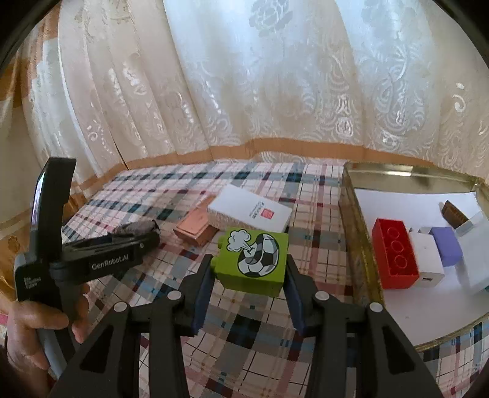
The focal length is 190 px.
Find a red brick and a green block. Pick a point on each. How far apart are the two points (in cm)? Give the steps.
Red brick: pixel (394, 257), depth ≈ 11.2 cm
Green block: pixel (253, 256), depth ≈ 10.2 cm
Gap across the image ≈ 11.4 cm
Depth gap = 11.2 - 10.2 = 1.0 cm
Total distance = √(gap across the image² + depth gap²) = √(11.4² + 1.0²) = 11.4 cm
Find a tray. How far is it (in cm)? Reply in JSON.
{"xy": [360, 245], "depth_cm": 11.8}
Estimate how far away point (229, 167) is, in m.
0.34
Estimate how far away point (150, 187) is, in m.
0.34
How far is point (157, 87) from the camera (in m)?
0.27
